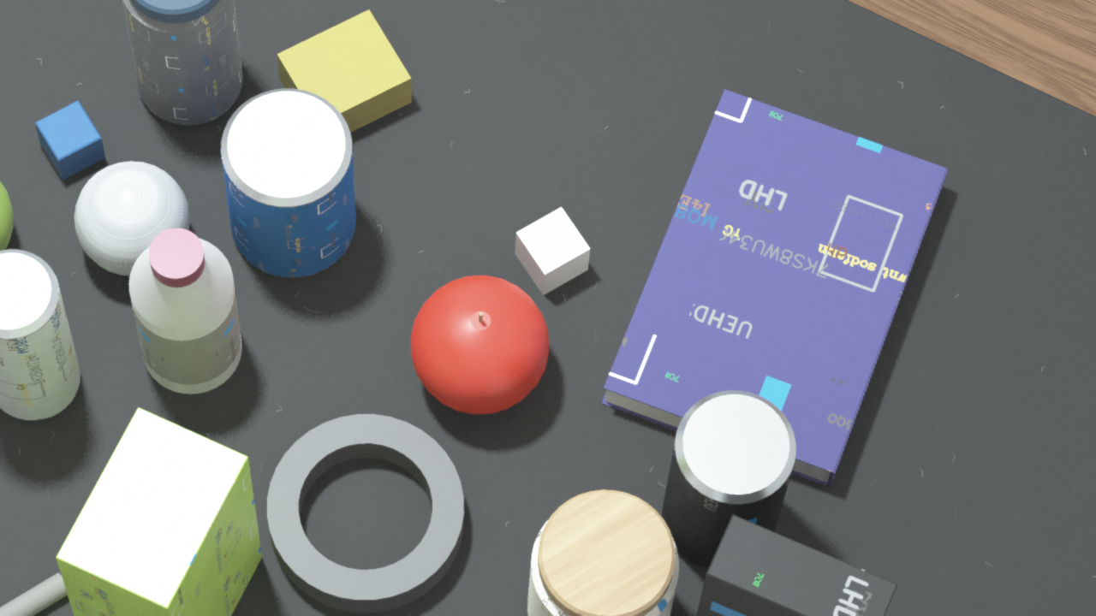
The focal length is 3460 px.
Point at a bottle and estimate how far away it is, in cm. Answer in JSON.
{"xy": [186, 312], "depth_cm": 191.4}
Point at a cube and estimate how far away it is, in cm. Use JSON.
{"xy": [552, 251], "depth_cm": 201.8}
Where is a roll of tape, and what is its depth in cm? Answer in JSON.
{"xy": [343, 447], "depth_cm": 197.6}
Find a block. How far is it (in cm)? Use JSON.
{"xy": [349, 70], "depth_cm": 205.7}
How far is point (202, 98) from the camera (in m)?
2.040
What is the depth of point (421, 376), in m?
1.974
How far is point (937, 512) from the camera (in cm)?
199.6
